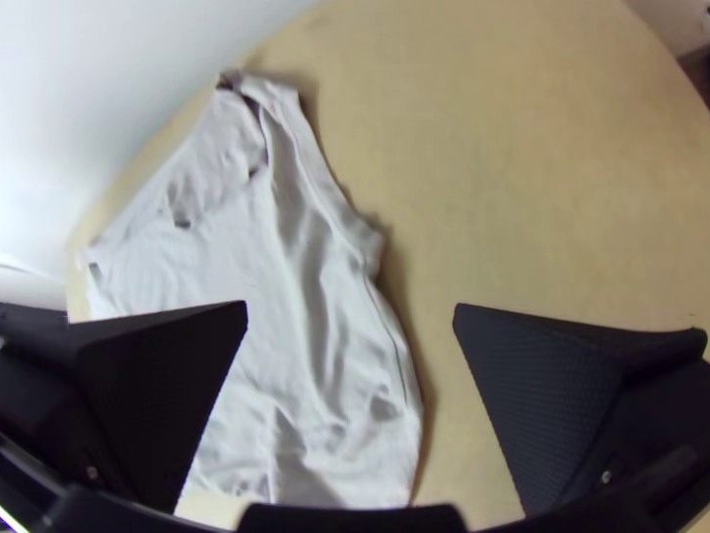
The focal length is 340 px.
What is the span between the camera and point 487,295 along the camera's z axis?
22.8cm

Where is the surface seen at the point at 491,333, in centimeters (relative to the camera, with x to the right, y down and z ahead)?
(3.7, 1.9, 8.7)

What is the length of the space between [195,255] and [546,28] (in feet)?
1.47

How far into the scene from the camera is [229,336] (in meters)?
0.09

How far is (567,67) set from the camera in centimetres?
20.2

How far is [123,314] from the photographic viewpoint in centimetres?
46.5

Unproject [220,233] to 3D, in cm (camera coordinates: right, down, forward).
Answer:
(-15.2, -3.5, 36.0)

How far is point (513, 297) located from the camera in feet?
0.72

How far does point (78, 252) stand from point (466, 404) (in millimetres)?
883

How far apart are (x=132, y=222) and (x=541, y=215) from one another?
57.7 cm

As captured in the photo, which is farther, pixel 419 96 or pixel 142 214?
pixel 142 214

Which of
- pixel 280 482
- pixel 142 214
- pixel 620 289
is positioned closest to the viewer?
pixel 620 289

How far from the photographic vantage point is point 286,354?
11.90 inches

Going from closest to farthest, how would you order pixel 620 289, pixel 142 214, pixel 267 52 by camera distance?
pixel 620 289, pixel 267 52, pixel 142 214

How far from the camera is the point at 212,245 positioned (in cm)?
36.5

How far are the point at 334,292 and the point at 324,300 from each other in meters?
0.01

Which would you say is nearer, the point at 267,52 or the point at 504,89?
the point at 504,89

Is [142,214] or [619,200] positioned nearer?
[619,200]

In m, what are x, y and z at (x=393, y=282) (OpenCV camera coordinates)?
(0.030, 0.013, 0.262)

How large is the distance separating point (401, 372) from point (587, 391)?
0.20 metres

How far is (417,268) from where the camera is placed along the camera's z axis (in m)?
0.25

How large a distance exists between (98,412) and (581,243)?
25.7 cm

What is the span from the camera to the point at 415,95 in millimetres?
266
